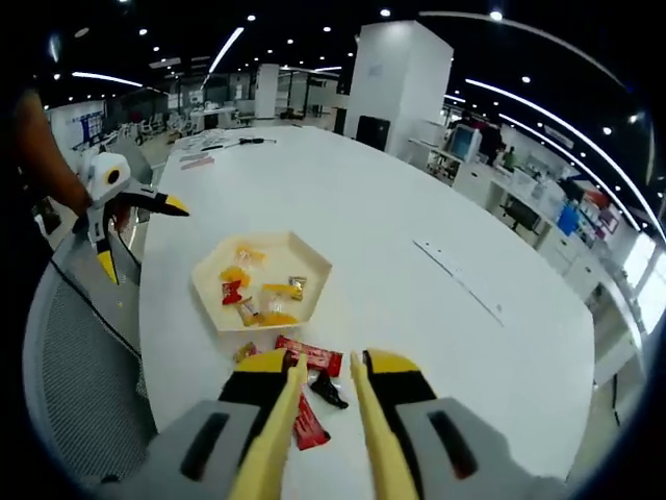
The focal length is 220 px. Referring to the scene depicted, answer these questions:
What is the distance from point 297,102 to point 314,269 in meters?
6.765

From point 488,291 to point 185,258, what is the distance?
0.638 m

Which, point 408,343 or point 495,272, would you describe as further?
point 495,272

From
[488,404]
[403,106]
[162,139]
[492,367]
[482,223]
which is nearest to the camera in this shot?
[488,404]

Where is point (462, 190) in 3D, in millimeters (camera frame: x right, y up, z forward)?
(1410, 685, 1924)

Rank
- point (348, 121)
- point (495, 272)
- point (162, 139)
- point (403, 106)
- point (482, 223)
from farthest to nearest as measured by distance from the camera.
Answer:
point (162, 139), point (348, 121), point (403, 106), point (482, 223), point (495, 272)

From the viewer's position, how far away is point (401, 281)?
15.25 inches

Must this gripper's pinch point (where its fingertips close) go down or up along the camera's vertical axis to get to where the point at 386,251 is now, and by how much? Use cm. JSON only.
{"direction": "up", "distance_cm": 6.3}

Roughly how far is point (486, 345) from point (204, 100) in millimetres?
7004

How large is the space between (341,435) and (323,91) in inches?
275.98

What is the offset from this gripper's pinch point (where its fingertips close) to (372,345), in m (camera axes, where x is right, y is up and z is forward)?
(0.049, -0.070, 0.155)

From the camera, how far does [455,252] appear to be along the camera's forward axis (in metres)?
0.486

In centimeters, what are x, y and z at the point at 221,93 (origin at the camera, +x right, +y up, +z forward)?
(-299.9, 450.8, 429.8)

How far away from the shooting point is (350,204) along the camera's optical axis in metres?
0.589

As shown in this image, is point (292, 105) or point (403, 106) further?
point (292, 105)

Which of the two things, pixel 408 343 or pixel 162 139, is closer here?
pixel 408 343

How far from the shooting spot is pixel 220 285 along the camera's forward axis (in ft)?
1.032

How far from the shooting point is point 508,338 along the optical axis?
0.298m

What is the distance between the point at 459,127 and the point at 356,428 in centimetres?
264.7

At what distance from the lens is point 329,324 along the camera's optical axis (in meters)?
0.301

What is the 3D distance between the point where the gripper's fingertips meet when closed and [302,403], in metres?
0.134

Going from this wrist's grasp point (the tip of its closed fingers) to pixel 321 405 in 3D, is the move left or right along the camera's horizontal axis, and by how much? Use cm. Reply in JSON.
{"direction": "left", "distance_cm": 2.0}

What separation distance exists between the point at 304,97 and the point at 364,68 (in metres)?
3.769

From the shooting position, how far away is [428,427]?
0.047 metres

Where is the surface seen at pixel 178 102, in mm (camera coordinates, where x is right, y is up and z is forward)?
(-4157, 4217, 3840)

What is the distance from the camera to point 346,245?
447 mm

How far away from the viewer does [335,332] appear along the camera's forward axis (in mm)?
291
